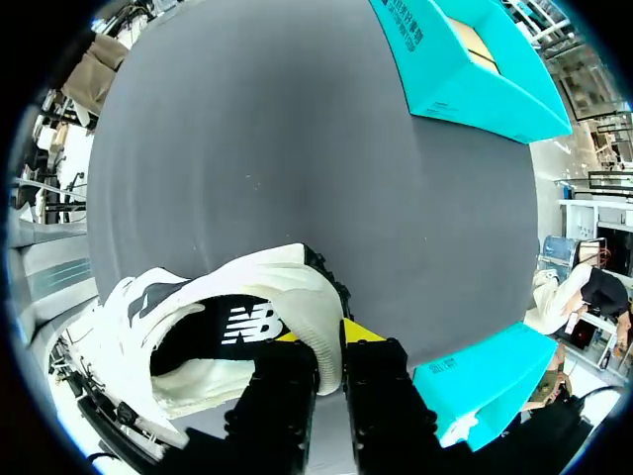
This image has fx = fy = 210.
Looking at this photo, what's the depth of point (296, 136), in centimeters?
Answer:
22.8
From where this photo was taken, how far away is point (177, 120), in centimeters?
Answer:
20.4
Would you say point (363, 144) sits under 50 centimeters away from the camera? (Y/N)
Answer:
Y
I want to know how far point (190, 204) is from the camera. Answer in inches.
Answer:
8.9
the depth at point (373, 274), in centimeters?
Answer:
26.1
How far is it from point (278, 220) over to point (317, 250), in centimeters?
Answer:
6.0
